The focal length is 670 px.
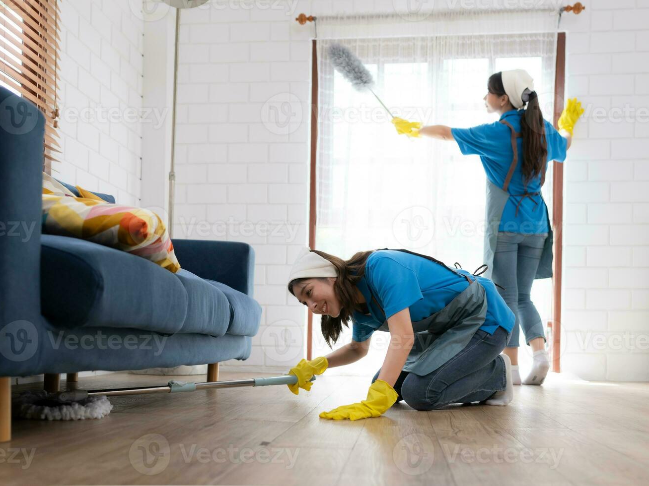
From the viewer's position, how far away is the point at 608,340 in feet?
12.9

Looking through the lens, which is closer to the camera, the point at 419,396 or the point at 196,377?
the point at 419,396

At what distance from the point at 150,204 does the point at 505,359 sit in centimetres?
261

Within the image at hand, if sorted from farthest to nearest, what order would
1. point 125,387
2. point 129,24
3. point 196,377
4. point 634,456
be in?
point 129,24
point 196,377
point 125,387
point 634,456

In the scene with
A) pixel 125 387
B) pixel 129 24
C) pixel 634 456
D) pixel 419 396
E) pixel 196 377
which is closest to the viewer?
pixel 634 456

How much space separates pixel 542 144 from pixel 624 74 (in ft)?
4.30

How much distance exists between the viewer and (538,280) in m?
4.05

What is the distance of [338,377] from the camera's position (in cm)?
356

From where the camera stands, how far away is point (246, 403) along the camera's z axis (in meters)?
2.09

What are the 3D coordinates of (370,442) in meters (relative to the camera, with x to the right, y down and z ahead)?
(0.09, 0.41, 1.38)

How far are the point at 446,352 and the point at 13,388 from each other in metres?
1.65

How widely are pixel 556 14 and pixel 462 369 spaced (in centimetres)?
282

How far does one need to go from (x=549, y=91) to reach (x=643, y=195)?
0.83 meters

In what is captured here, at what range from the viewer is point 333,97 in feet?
13.8

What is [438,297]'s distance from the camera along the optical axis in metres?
2.11

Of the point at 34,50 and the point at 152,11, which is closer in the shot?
the point at 34,50

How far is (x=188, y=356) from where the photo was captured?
82.6 inches

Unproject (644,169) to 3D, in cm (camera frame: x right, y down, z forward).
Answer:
(190, -43, 398)

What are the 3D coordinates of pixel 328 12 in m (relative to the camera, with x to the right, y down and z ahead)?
(0.03, -1.46, 4.22)

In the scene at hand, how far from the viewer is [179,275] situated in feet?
6.28

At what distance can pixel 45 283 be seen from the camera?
1367 mm

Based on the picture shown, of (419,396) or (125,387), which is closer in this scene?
(419,396)

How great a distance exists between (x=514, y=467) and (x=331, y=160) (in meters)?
3.19
